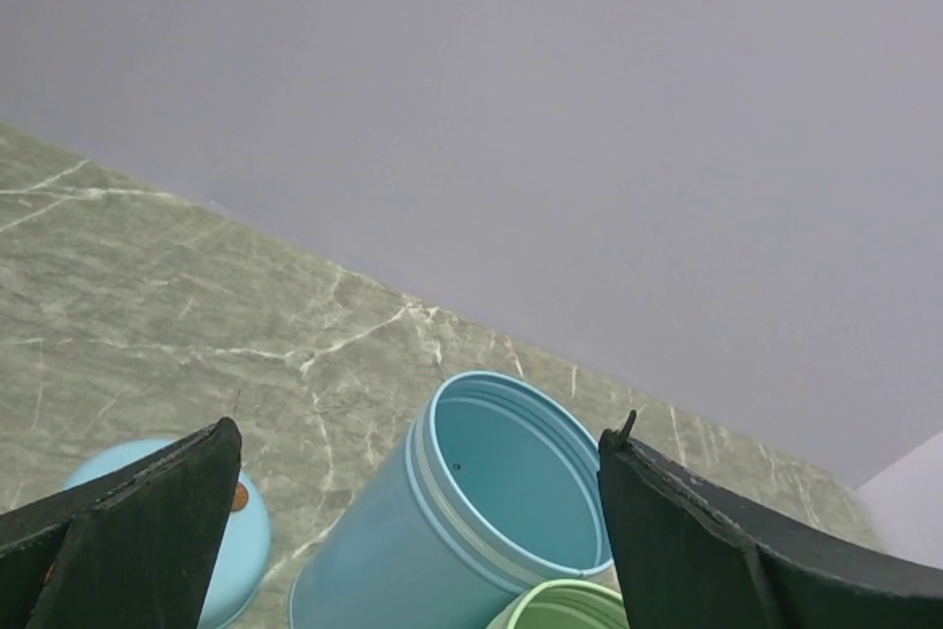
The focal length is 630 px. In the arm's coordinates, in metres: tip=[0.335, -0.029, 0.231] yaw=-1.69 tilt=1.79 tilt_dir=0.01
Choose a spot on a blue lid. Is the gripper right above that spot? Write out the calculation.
Blue lid: pixel (244, 550)
Going straight down, the gripper lands: below the picture
Gap right in the picture ≈ -0.002 m
Gap up in the picture ≈ 0.095 m
Picture right, in the arm's axes = (cos(yaw), sin(yaw)) = (cos(-1.69), sin(-1.69)) = (-0.119, -0.993)
Picture up, in the arm's axes = (-sin(yaw), cos(yaw)) = (0.993, -0.119)
Move = gap right × picture right + gap up × picture up = -0.002 × (-0.119, -0.993) + 0.095 × (0.993, -0.119) = (0.095, -0.009) m
Target = tip + move = (0.335, -0.029) + (0.095, -0.009) = (0.430, -0.038) m
Length of the move = √(0.095² + (-0.009)²) = 0.095 m
Lined up (within 0.02 m)? 0.095 ≥ 0.02, so no
